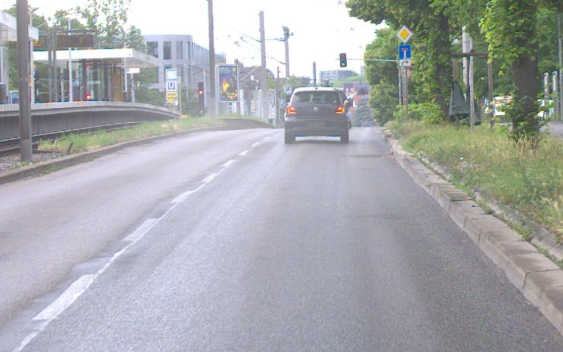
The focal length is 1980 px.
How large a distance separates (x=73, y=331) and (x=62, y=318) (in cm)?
81

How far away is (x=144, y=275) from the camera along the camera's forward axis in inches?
626

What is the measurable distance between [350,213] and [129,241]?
4.02 m

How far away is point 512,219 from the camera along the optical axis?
19203mm

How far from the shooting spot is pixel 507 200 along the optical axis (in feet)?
69.1

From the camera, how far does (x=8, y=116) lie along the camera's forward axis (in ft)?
197

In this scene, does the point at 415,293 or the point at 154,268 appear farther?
the point at 154,268

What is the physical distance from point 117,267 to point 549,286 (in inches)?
166

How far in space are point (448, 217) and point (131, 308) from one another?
873 centimetres

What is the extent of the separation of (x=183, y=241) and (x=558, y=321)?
6764 mm

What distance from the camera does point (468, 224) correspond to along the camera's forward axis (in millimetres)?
20581

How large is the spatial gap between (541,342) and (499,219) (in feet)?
24.5

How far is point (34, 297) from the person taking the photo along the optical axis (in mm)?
14671

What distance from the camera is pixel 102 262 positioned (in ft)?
56.0

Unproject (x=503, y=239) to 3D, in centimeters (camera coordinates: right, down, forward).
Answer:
(195, 56, 1739)

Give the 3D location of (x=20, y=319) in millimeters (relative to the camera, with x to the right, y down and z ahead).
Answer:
(-1726, 939, 13224)

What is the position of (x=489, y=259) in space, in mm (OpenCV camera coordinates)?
(1781, 709, 16927)

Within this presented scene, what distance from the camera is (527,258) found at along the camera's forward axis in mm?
15257

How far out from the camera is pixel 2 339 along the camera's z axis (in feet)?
39.8
